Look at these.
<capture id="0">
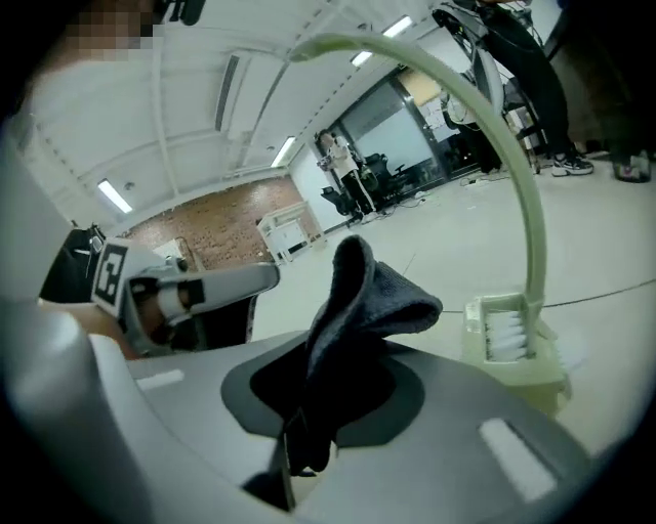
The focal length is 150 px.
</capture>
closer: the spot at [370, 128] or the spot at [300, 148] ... spot at [370, 128]
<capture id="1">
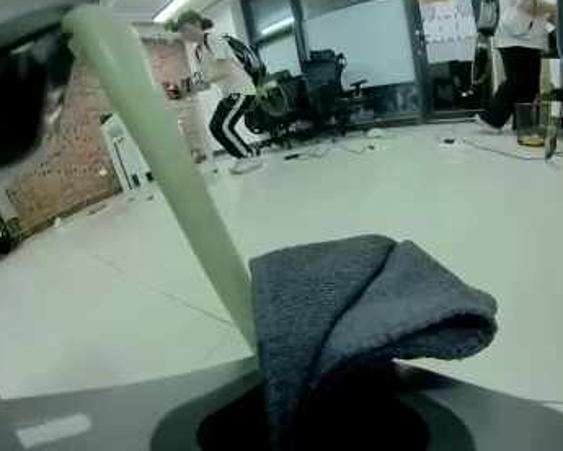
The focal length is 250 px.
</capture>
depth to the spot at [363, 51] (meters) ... 2.82
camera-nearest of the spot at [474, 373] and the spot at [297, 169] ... spot at [474, 373]
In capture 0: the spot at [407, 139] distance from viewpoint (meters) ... 2.51
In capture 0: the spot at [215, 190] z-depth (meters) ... 3.30
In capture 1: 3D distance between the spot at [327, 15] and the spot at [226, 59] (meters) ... 2.40
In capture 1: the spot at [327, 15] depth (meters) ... 2.86
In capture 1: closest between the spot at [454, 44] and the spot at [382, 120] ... spot at [454, 44]
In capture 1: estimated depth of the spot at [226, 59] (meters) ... 1.60
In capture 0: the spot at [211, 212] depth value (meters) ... 3.20
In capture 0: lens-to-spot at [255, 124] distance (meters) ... 2.28
